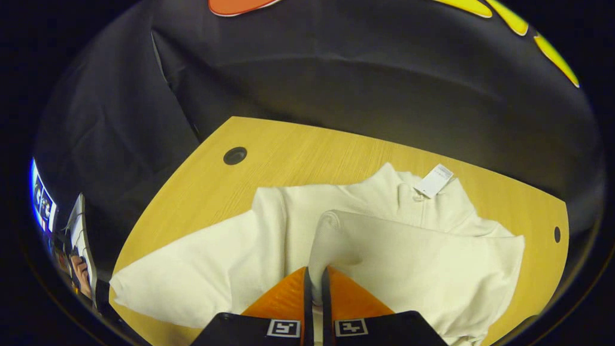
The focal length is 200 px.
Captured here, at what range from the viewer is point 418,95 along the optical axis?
274 millimetres

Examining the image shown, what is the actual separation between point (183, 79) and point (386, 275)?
0.756 meters

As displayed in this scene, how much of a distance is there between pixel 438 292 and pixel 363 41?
1.434 ft

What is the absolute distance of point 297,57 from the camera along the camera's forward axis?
306 mm

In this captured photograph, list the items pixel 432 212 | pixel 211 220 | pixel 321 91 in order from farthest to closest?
pixel 321 91
pixel 211 220
pixel 432 212

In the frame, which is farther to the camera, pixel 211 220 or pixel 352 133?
pixel 352 133

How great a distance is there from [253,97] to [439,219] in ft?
1.633

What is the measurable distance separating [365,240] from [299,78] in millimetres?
354

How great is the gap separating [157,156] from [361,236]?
78.0cm

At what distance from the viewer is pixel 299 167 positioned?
35.6cm

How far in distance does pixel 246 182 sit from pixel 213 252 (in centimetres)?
15.8

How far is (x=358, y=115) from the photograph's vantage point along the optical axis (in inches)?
14.58

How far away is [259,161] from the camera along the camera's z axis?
37.9 cm

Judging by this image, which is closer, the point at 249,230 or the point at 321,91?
the point at 249,230

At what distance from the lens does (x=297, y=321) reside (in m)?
0.063

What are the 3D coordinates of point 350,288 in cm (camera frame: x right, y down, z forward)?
(2.7, 8.4, 10.0)

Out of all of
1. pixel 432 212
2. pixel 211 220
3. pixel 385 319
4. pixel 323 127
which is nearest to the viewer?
pixel 385 319

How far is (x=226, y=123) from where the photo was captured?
20.17 inches

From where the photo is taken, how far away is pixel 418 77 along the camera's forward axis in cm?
24.5

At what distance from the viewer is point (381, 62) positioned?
0.834ft

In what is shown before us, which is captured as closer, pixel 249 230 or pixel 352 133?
pixel 249 230

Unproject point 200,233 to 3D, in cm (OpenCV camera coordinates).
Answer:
(-18.2, 11.2, 27.1)

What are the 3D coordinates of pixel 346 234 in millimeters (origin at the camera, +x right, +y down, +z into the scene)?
(46, 83, 215)
